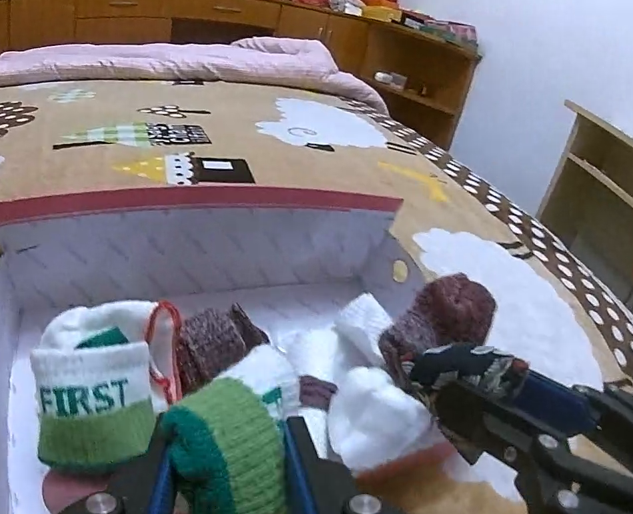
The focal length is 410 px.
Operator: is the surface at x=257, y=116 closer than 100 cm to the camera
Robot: Yes
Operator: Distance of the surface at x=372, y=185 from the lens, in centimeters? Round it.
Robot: 58
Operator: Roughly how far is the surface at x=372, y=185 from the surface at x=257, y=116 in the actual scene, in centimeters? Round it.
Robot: 31
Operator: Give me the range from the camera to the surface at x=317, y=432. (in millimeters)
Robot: 195
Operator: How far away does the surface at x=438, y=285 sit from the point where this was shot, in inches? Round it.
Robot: 9
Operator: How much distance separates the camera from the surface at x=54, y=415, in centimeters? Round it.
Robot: 12
